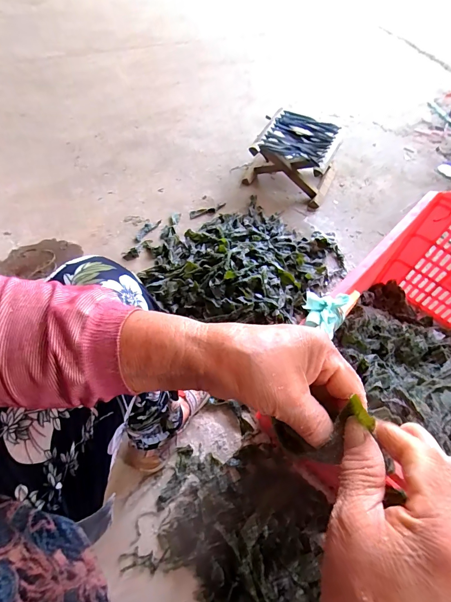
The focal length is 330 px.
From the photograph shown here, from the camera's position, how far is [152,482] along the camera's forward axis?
0.573 metres

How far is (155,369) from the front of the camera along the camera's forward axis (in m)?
0.202

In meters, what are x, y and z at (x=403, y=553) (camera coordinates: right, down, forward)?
(0.077, 0.109, 0.141)

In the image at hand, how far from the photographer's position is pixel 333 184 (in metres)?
1.067

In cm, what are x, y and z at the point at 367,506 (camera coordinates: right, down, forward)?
(7.0, 10.2, 16.2)

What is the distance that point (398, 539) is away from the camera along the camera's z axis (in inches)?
5.74

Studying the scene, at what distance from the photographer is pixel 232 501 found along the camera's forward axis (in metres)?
0.550

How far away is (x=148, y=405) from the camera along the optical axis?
38.6 cm

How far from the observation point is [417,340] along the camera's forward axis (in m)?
0.569

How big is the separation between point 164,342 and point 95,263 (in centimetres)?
14.9

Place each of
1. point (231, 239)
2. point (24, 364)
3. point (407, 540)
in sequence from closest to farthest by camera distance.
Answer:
point (407, 540) < point (24, 364) < point (231, 239)

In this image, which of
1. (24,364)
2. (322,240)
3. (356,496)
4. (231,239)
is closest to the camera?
(356,496)

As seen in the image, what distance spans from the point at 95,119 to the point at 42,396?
118.9 cm

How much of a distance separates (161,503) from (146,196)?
80.7 cm

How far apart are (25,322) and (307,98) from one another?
149.9 centimetres

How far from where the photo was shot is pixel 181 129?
1219mm

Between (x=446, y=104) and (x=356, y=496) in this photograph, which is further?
(x=446, y=104)

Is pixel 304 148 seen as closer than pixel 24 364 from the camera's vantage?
No

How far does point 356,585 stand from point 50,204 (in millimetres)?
1040

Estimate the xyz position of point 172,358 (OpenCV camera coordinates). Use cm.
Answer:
(-3.2, 3.4, 19.4)

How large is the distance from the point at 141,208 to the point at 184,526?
0.786 m

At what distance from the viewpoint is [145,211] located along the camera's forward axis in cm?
94.3

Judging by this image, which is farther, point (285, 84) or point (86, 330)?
point (285, 84)
